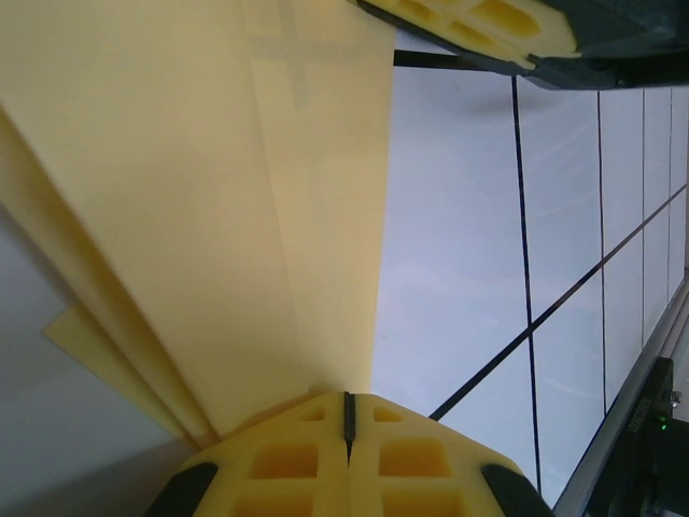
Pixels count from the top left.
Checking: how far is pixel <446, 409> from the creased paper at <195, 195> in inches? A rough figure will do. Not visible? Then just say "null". About 4 inches.
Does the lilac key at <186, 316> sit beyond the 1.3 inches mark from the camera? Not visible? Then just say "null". null
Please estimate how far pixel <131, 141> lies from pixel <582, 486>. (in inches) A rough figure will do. About 11 inches.
